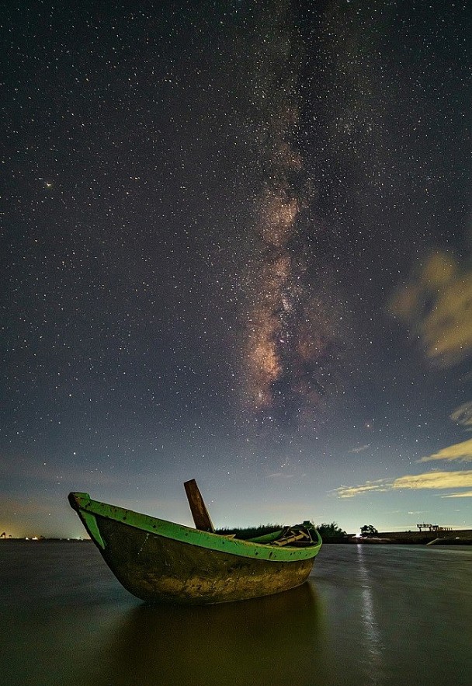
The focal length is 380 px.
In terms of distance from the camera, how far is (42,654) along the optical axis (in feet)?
17.8

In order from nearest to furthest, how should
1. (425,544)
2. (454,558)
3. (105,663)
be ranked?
(105,663) < (454,558) < (425,544)

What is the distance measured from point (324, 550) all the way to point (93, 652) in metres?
39.9

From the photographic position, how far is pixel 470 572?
696 inches

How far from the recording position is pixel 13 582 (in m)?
15.3

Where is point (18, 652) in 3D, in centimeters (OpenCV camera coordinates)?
(-315, 448, 555)

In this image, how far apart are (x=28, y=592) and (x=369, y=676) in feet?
39.0

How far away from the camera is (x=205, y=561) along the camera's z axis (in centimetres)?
691

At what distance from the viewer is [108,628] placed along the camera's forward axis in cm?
658

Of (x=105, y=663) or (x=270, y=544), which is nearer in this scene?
(x=105, y=663)

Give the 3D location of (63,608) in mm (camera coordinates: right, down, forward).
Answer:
(-4059, 6239, 9023)

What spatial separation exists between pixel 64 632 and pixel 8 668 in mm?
1909

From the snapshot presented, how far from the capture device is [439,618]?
8008 mm

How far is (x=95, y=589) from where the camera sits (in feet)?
40.0

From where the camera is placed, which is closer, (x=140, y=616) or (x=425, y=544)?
(x=140, y=616)

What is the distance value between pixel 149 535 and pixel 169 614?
1644mm

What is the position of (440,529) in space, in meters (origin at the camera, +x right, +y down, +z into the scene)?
(33.26, 30.30, 62.44)

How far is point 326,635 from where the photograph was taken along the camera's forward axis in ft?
20.7

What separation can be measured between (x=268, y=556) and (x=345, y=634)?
2.03 meters

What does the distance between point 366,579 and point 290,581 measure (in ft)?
23.5

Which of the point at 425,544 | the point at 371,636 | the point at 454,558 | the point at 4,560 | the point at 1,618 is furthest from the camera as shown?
the point at 425,544

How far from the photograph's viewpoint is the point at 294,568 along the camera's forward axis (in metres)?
9.44

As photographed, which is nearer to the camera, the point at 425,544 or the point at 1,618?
the point at 1,618
